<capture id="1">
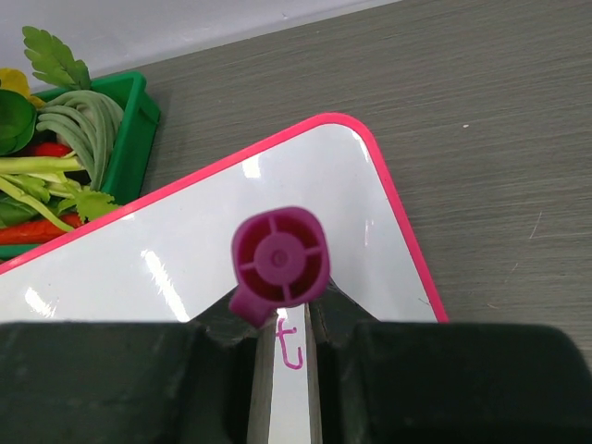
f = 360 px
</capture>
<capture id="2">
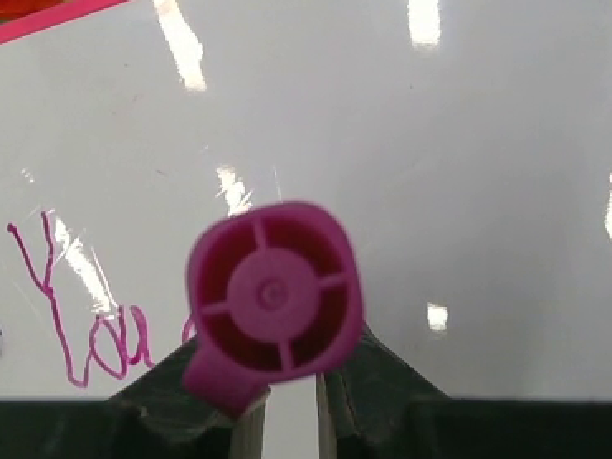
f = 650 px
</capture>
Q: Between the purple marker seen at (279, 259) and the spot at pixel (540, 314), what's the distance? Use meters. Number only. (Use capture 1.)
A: 0.299
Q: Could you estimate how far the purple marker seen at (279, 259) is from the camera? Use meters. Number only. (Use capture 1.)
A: 0.065
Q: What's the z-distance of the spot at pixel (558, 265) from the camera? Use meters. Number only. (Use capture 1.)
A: 0.292
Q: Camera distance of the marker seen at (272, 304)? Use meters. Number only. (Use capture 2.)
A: 0.060
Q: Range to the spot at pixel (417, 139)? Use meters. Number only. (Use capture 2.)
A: 0.174
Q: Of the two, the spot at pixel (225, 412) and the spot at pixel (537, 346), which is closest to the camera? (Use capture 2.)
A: spot at pixel (225, 412)
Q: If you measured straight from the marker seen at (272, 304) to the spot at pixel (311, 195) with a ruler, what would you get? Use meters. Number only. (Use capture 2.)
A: 0.131
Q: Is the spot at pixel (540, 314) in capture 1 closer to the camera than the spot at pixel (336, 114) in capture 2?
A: No
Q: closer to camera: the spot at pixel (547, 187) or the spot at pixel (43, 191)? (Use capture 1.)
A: spot at pixel (547, 187)
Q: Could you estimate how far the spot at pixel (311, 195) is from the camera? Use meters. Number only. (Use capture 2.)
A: 0.189
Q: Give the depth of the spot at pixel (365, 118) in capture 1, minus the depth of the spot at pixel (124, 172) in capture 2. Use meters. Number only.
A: 0.191
